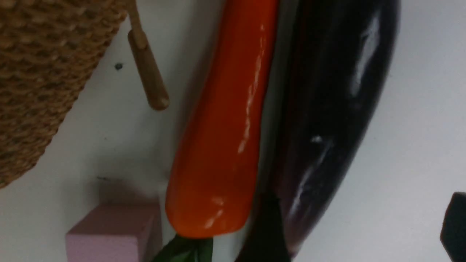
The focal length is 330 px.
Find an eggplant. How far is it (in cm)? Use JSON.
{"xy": [327, 109], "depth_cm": 13.7}
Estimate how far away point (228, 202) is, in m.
0.146
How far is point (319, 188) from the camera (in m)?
0.146
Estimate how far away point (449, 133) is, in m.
0.165
